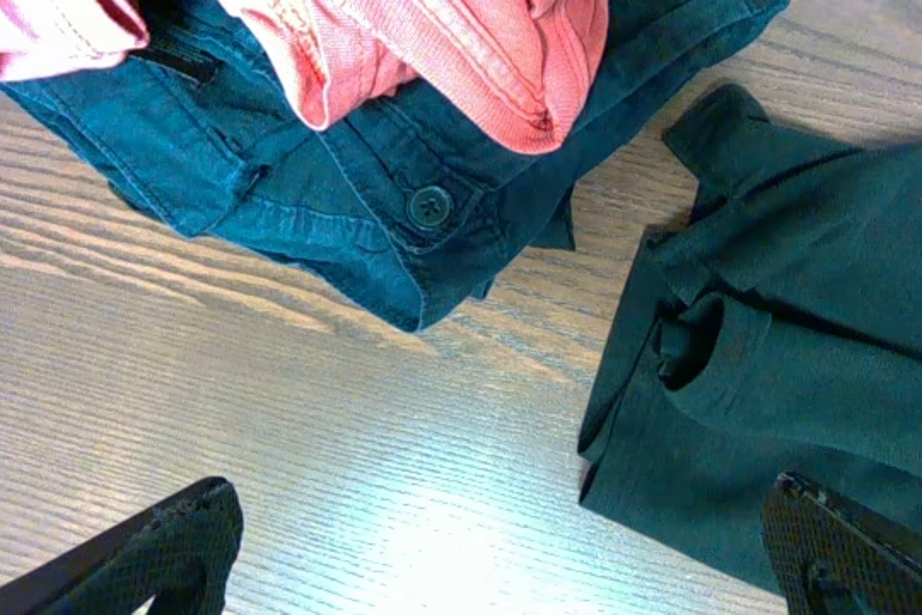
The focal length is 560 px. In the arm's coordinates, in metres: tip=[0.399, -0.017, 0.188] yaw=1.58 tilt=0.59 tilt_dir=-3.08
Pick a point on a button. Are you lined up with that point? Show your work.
Button: pixel (432, 202)
Where the gripper would land: (513, 422)
Gap right in the picture ≈ -0.029 m
Gap up in the picture ≈ 0.086 m
Picture right, in the arm's axes = (cos(yaw), sin(yaw)) = (cos(1.58), sin(1.58)) = (-0.009, 1.000)
Picture up, in the arm's axes = (-sin(yaw), cos(yaw)) = (-1.000, -0.009)
Move = gap right × picture right + gap up × picture up = -0.029 × (-0.009, 1.000) + 0.086 × (-1.000, -0.009) = (-0.086, -0.030) m
Target = tip + move = (0.399, -0.017) + (-0.086, -0.030) = (0.313, -0.047) m
Length of the move = √((-0.086)² + (-0.030)²) = 0.091 m
Lined up (within 0.02 m)? 0.091 ≥ 0.02, so no
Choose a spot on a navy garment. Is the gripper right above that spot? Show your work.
Navy garment: pixel (390, 202)
Where the gripper would land: (513, 422)
Gap right in the picture ≈ -0.044 m
Gap up in the picture ≈ 0.084 m
Picture right, in the arm's axes = (cos(yaw), sin(yaw)) = (cos(1.58), sin(1.58)) = (-0.009, 1.000)
Picture up, in the arm's axes = (-sin(yaw), cos(yaw)) = (-1.000, -0.009)
Move = gap right × picture right + gap up × picture up = -0.044 × (-0.009, 1.000) + 0.084 × (-1.000, -0.009) = (-0.084, -0.045) m
Target = tip + move = (0.399, -0.017) + (-0.084, -0.045) = (0.315, -0.062) m
Length of the move = √((-0.084)² + (-0.045)²) = 0.095 m
Lined up (within 0.02 m)? 0.095 ≥ 0.02, so no
